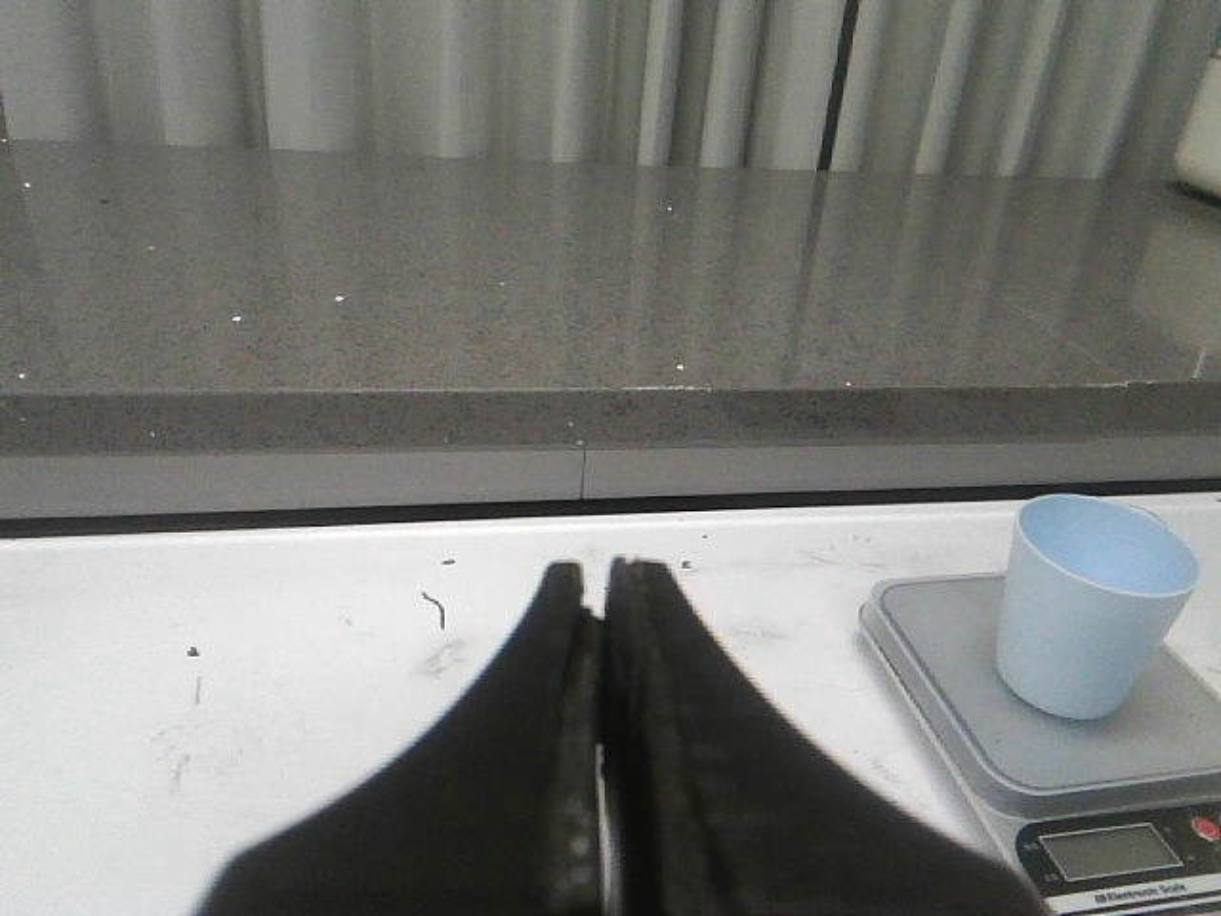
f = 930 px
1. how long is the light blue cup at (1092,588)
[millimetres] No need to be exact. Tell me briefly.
Somewhere around 101 mm.
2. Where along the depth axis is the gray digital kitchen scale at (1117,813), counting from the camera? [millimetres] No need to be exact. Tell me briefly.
Somewhere near 401 mm.
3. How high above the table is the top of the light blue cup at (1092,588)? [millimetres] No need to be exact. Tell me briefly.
It reaches 120 mm.
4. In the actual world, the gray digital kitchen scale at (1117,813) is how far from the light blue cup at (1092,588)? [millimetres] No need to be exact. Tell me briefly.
approx 101 mm
